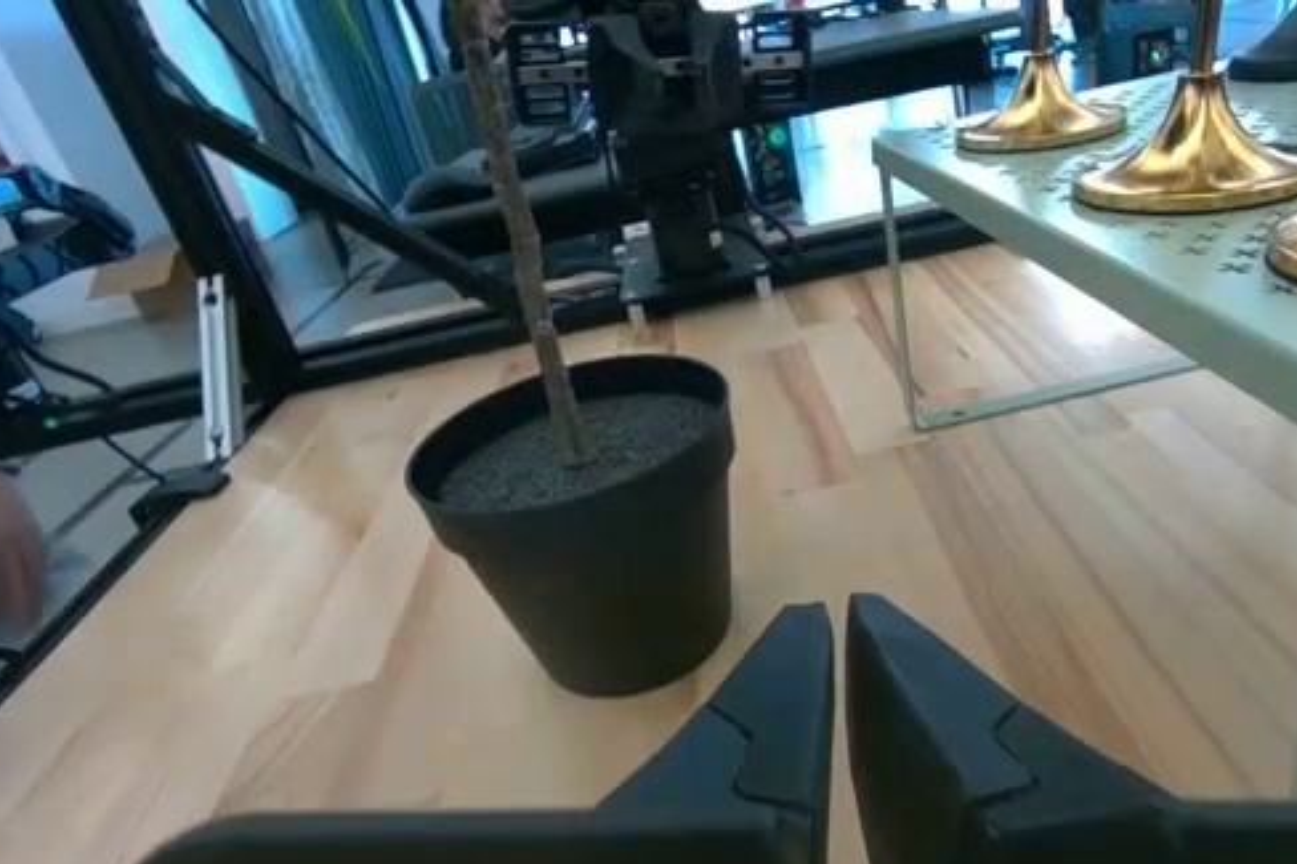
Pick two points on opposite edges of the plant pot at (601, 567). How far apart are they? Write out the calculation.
True size ~ 10.1 cm
Opposite edges: (434, 526), (726, 526)
Size in the image = 726 - 434 = 292 px
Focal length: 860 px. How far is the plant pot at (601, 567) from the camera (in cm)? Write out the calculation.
Depth = focal length * true size / size in the image = 860 * 10.1 / 292 = 29.7 cm
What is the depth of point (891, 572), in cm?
37.0
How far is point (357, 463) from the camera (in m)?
0.578
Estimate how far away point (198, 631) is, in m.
0.433
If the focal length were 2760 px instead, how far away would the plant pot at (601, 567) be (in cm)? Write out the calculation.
Depth = focal length * true size / size in the image = 2760 * 10.1 / 292 = 95.5 cm
